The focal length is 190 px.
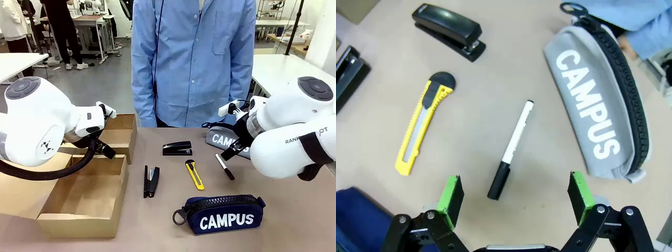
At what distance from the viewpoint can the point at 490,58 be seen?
0.257 meters

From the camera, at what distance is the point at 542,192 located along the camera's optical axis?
0.248 m

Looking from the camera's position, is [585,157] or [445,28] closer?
[445,28]

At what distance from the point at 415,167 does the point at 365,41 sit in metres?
0.230

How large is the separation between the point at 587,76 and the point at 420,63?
22.8cm

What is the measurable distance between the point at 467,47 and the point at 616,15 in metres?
0.311

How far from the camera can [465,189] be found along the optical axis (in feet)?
0.780

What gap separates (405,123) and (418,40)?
12.6 cm

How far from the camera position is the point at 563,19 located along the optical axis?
280mm

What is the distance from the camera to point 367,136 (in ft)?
0.744

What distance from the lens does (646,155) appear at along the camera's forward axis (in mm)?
192

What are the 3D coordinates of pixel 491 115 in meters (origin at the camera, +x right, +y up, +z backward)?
(-0.016, 0.019, -0.250)

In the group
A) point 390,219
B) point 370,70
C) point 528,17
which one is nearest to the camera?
point 390,219

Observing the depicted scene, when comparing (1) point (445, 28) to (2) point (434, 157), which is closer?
(1) point (445, 28)

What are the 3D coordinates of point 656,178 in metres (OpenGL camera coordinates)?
(0.291, -0.093, -0.275)

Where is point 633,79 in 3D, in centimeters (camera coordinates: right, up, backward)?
(14.7, 5.7, -17.8)

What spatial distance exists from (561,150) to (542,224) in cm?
10.7

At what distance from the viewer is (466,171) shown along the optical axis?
9.44 inches

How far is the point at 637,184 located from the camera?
26.8 cm

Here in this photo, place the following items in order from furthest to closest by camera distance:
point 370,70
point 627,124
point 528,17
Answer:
1. point 528,17
2. point 370,70
3. point 627,124

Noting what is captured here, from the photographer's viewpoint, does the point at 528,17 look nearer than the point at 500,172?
No

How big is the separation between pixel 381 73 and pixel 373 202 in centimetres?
19.1

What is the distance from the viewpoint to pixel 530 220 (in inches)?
9.57
